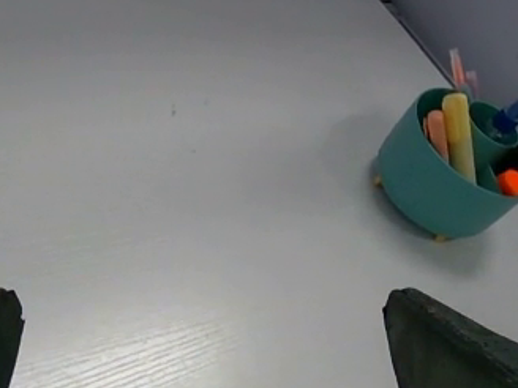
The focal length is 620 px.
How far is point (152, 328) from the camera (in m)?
0.469
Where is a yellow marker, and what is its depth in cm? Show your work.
Location: (454, 104)
Edges: (453, 93), (463, 176)
Apparent size = √((463 - 453)² + (176 - 93)²) = 84 px
Real size ≈ 8.0 cm
Distance = focal length × real size / apparent size = 620 × 8.0 / 84 = 59.0 cm
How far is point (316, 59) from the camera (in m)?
0.773
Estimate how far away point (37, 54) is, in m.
0.591
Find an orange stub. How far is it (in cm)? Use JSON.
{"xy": [514, 185], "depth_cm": 57.8}
